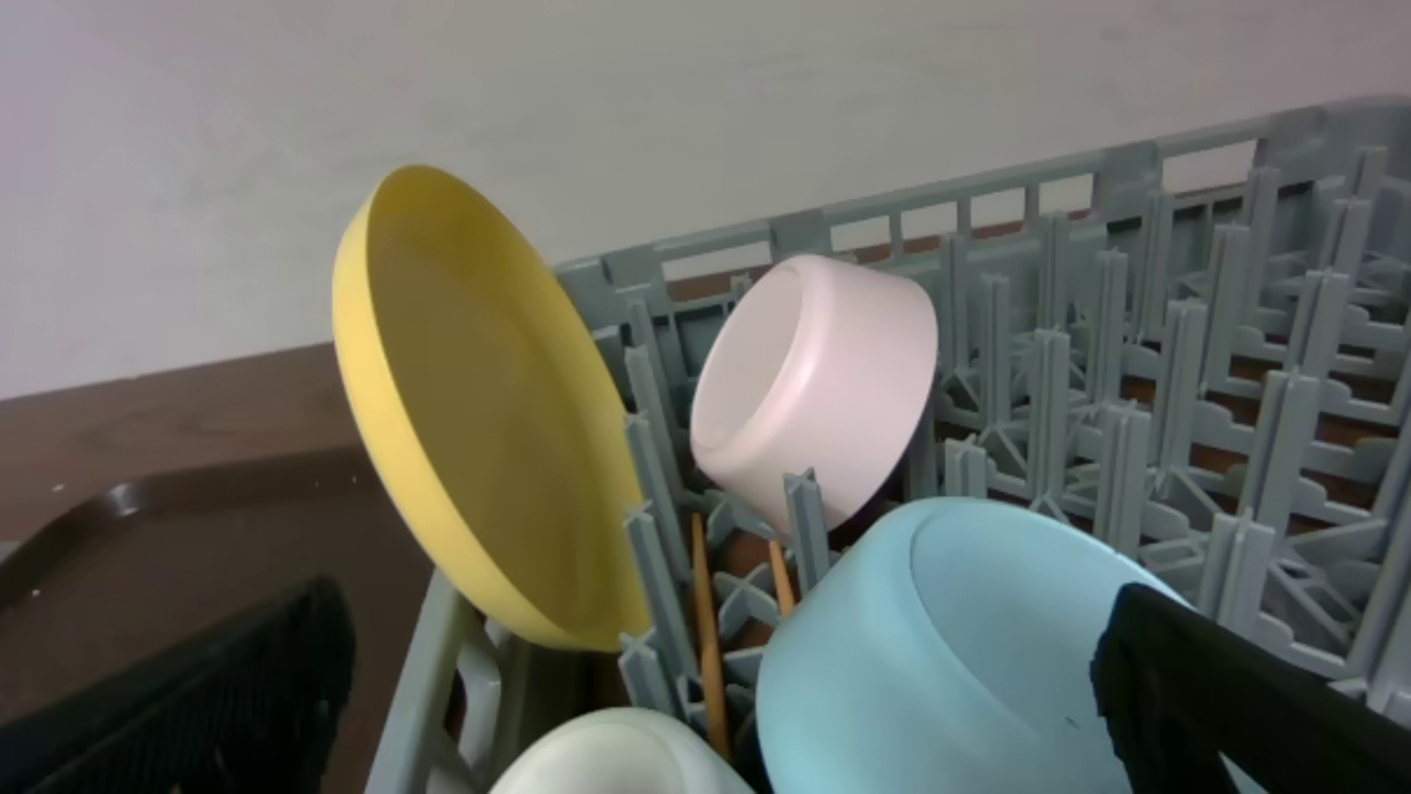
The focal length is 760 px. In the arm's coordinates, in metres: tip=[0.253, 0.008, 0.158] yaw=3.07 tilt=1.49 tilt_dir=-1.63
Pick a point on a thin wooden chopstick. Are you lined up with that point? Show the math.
Thin wooden chopstick: at (712, 675)
Spot straight below the gripper: below the image
Error right in the image ≈ -0.035 m
Error up in the image ≈ 0.115 m
Image right, in the arm's axes = (cos(yaw), sin(yaw)) = (cos(3.07), sin(3.07)) = (-0.997, 0.072)
Image up, in the arm's axes = (-sin(yaw), cos(yaw)) = (-0.072, -0.997)
Move = error right * image right + error up * image up = -0.035 * (-0.997, 0.072) + 0.115 * (-0.072, -0.997) = (0.027, -0.117) m
Goal = tip + move = (0.253, 0.008) + (0.027, -0.117) = (0.280, -0.109) m
Distance to move = sqrt(0.027^2 + (-0.117)^2) = 0.120 m
Lined up (within 0.02 m)? 0.120 >= 0.02, so no
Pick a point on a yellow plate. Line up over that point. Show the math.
Yellow plate: at (487, 408)
Spot straight below the gripper: below the image
Error right in the image ≈ -0.097 m
Error up in the image ≈ 0.167 m
Image right, in the arm's axes = (cos(yaw), sin(yaw)) = (cos(3.07), sin(3.07)) = (-0.997, 0.072)
Image up, in the arm's axes = (-sin(yaw), cos(yaw)) = (-0.072, -0.997)
Move = error right * image right + error up * image up = -0.097 * (-0.997, 0.072) + 0.167 * (-0.072, -0.997) = (0.085, -0.173) m
Goal = tip + move = (0.253, 0.008) + (0.085, -0.173) = (0.338, -0.165) m
Distance to move = sqrt(0.085^2 + (-0.173)^2) = 0.193 m
Lined up before moving (within 0.02 m)? 0.193 >= 0.02, so no
